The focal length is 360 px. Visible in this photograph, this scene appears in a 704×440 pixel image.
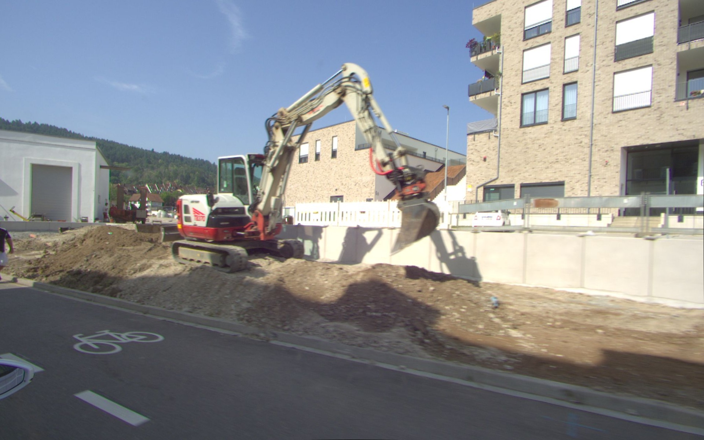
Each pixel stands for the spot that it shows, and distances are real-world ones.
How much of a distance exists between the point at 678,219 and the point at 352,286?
19.9m

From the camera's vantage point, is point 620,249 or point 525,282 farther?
point 525,282

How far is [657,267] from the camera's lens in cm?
623

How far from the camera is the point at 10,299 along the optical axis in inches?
299

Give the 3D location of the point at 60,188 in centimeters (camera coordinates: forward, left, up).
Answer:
(2642, 2145, 268)

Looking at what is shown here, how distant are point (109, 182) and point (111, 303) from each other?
1352 inches

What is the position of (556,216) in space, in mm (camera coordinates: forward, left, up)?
(21146, -11952, 562)

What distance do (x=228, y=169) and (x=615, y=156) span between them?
23.9 meters

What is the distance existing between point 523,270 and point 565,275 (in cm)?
75

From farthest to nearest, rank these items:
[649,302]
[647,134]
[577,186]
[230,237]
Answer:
[577,186]
[647,134]
[230,237]
[649,302]

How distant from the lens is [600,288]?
6.64 metres

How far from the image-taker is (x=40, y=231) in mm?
19379

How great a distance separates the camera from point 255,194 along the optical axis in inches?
347

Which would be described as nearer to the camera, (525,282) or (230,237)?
(525,282)

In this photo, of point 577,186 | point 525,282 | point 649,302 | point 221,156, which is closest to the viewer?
point 649,302

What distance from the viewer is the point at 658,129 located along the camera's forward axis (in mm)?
21019

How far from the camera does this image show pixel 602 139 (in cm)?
2296

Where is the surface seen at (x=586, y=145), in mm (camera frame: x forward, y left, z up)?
(23590, -15332, 5099)

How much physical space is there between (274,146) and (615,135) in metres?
23.6

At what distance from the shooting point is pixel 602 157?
75.3ft

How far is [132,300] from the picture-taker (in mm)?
7252

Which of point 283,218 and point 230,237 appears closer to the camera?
point 230,237

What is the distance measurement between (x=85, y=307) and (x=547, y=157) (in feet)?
88.5
